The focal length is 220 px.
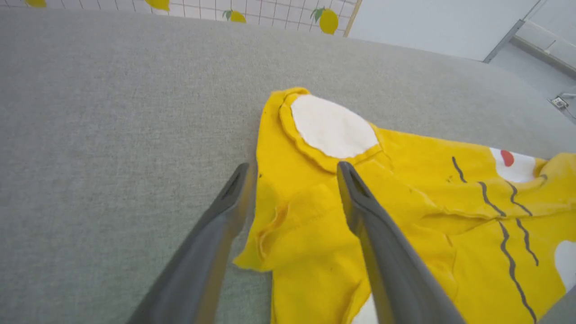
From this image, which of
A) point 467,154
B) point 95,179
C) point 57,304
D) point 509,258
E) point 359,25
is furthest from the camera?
point 359,25

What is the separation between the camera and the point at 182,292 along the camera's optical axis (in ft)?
0.177

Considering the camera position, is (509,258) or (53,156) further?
(509,258)

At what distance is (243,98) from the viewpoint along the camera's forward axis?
0.668 feet

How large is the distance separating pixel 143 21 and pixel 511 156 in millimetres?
458

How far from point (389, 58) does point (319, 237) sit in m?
0.330

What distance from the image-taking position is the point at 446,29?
1165 millimetres

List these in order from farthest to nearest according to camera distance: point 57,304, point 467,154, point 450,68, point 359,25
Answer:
1. point 359,25
2. point 450,68
3. point 467,154
4. point 57,304

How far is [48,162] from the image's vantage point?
0.135m

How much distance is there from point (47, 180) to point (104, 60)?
12.8 cm

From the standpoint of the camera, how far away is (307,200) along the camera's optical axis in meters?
0.134

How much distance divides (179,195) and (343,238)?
10.6 centimetres

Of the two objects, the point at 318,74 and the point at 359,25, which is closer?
the point at 318,74

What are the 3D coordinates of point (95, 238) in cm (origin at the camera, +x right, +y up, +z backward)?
(-10.8, -4.8, -11.8)

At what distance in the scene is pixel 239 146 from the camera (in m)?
0.171

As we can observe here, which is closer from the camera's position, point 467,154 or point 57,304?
point 57,304

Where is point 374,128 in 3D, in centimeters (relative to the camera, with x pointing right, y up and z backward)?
(7.8, 2.3, -19.6)

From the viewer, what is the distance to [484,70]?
453mm

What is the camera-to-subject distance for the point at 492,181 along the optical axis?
0.660 feet

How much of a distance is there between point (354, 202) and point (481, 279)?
15.1cm

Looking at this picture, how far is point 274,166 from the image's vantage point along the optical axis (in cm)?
15.0

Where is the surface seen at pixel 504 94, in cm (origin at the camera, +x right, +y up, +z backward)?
(39.8, 10.9, -38.2)

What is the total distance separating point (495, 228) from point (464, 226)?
1.24 inches
